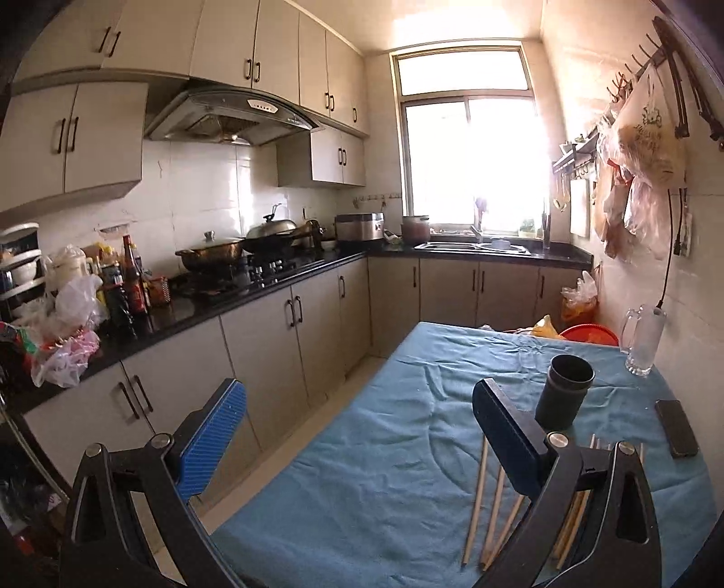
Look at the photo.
<question>Estimate depth: the point at [286, 453].</question>
<answer>1.15 m.</answer>
<question>Based on this photo, what's the distance between the point at [370, 349] and the point at [286, 453]?</question>
<answer>1.05 m.</answer>
<question>From where this photo was taken, how far away is the point at [418, 419]?</question>
<answer>0.41 m.</answer>
<question>Which is further into the scene, the point at [370, 349] or the point at [273, 162]?</question>
<answer>The point at [370, 349].</answer>
<question>Range to the point at [385, 118]?</question>
<answer>1.95 m.</answer>
<question>which of the point at [359, 285] and the point at [591, 362] does the camera see from farther away</question>
<answer>The point at [359, 285].</answer>
<question>In the actual world, the point at [418, 419] is how far from the point at [385, 118]?</question>
<answer>2.30 m.</answer>
